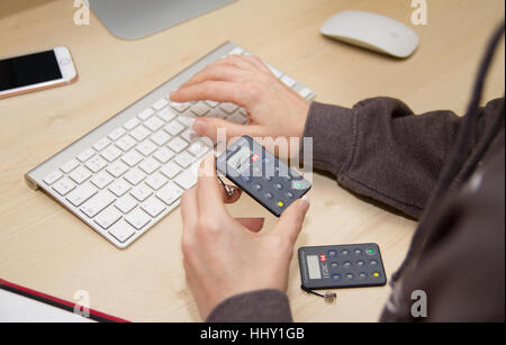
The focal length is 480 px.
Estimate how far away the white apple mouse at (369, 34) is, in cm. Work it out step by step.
Opposite edges: (327, 19), (418, 46)
Physical size ≈ 14.9 cm
Size in pixels = √((418 - 327)² + (46 - 19)²) = 95 px
Depth = focal length × physical size / size in pixels = 480 × 14.9 / 95 = 75.3 cm
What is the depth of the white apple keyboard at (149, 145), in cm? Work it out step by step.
Opposite edges: (38, 189), (248, 52)
Physical size ≈ 30.7 cm
Size in pixels = √((248 - 38)² + (189 - 52)²) = 251 px
Depth = focal length × physical size / size in pixels = 480 × 30.7 / 251 = 58.7 cm
